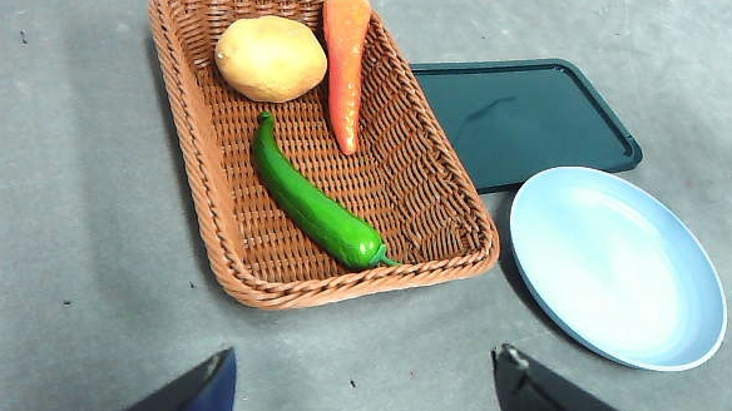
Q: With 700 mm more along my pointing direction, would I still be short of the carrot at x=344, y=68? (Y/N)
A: N.
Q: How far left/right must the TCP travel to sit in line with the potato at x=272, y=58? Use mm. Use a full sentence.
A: Centering the tool tip on the potato at x=272, y=58 calls for a sideways translation of 70 mm left.
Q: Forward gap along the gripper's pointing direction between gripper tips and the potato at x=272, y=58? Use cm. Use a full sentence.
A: Along the gripper's pointing direction, the potato at x=272, y=58 lies ahead of the fingertips by 33.0 cm.
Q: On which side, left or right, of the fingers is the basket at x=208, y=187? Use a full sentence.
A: To bring the tool in line with the basket at x=208, y=187, nudge it left.
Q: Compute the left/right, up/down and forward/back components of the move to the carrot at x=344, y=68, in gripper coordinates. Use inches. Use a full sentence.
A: In the end effector's own frame, reaching the carrot at x=344, y=68 takes a move of 0.8 in left, 1.9 in up and 14.4 in forward.
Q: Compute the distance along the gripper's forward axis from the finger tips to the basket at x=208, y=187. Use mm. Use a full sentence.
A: Along where the gripper points, the separation between its tips and the basket at x=208, y=187 is 220 mm.
